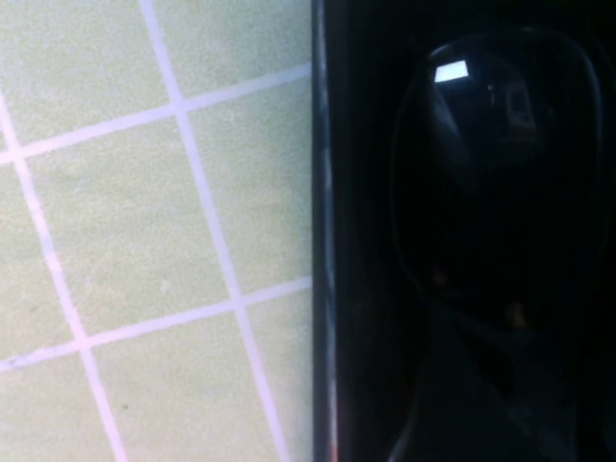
What's the camera depth reading for the spot at 423,77? In mm, please.

119 mm

What's the camera depth reading for the spot at 234,378? In mm, please.

144 mm

What's the camera depth reading for the glossy dark lens at pixel 500,125? In mm, please.

118 mm

What's the camera depth reading for the spot at 496,96? In mm, please.

118 mm

What's the camera depth reading for the spot at 347,23? In mm, please.

124 mm

What's the camera depth reading for the spot at 178,247? In mm, please.

139 mm

